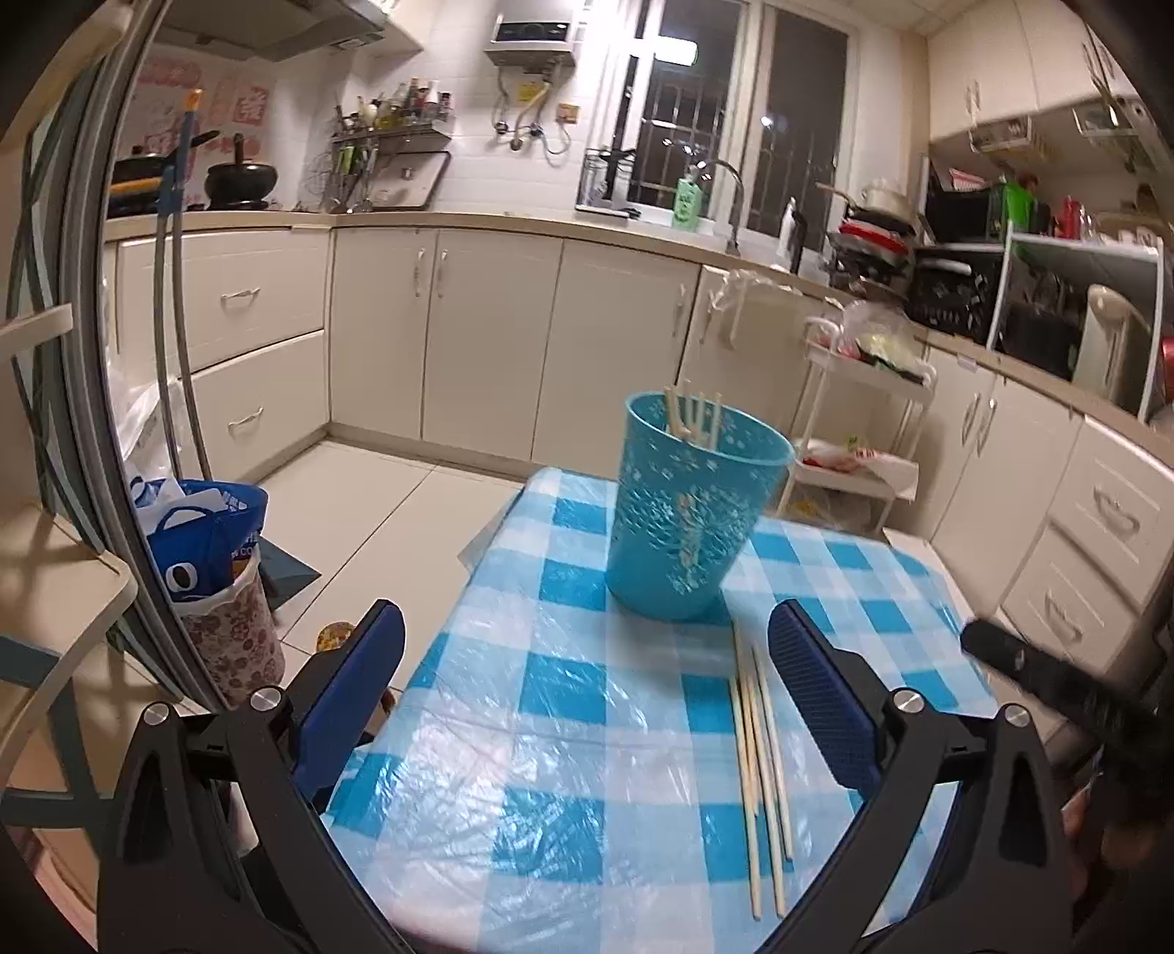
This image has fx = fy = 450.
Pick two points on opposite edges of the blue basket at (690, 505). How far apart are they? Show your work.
Real size ≈ 10.6 cm
Edge pixels: (617, 497), (753, 525)
Apparent size = √((753 − 617)² + (525 − 497)²) = 139 px
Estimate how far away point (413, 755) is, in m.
0.207
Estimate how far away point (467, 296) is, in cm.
118.8
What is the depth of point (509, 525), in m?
0.440
